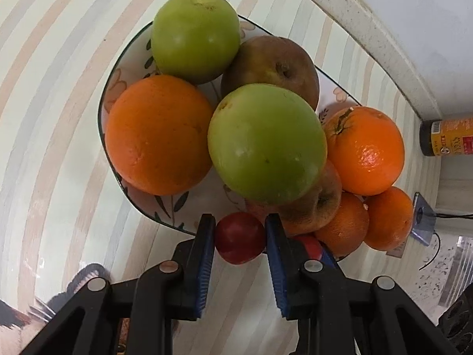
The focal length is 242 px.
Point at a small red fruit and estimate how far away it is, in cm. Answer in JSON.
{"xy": [238, 238], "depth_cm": 10.8}
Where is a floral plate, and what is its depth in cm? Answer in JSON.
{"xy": [110, 94], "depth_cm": 12.3}
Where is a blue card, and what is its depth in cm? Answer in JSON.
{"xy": [422, 218], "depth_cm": 34.1}
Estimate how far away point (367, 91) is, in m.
0.270
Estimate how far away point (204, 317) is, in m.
0.171
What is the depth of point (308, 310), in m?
0.061
